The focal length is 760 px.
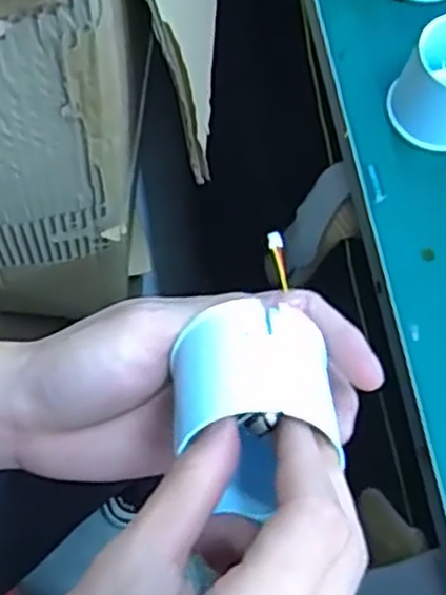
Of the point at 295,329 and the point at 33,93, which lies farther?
the point at 33,93

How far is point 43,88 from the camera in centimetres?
35.3

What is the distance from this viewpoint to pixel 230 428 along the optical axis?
226 millimetres

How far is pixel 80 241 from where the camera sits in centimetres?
50.1

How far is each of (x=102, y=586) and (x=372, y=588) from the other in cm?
36.0

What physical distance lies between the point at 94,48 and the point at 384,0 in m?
0.227

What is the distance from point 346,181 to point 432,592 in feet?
0.973

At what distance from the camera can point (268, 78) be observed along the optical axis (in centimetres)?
99.5

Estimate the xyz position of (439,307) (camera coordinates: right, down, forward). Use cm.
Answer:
(11.2, 0.5, 40.5)

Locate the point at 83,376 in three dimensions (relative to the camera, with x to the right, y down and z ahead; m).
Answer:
(-0.050, 0.028, 0.268)

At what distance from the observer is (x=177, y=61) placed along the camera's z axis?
0.343 metres

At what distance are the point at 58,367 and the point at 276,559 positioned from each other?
0.116m

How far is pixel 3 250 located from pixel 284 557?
0.366 metres

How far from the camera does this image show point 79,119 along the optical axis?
37.5 cm

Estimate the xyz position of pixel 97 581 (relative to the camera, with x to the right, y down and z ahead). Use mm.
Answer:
(-35, 79, 210)

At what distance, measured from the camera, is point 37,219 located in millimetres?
466

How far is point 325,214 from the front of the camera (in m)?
0.595

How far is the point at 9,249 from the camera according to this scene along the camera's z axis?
0.499 metres

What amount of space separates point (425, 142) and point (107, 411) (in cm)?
25.4
